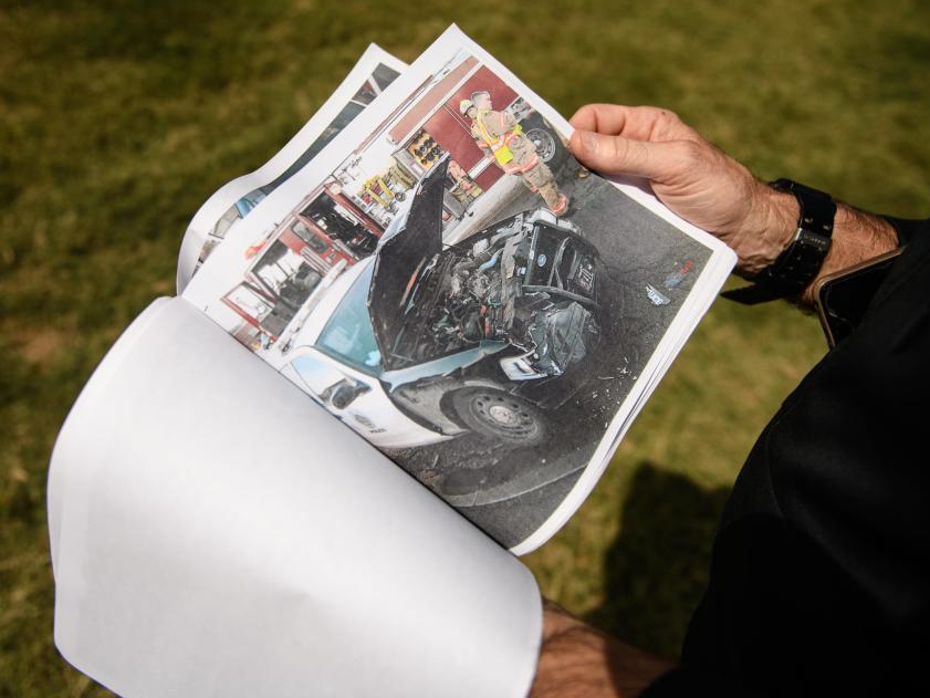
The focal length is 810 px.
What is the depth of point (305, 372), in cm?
42.0
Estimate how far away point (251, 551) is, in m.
0.35
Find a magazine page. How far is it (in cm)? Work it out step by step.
Location: (466, 292)
Edges: (293, 177), (643, 403)
Size in the image = sqrt((643 - 293)**2 + (403 - 177)**2) = 417 px
Real size ~ 23.0 cm
Distance from the camera = focal length * real size / size in the image = 810 * 23.0 / 417 = 44.7 cm
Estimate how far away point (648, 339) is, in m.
0.47
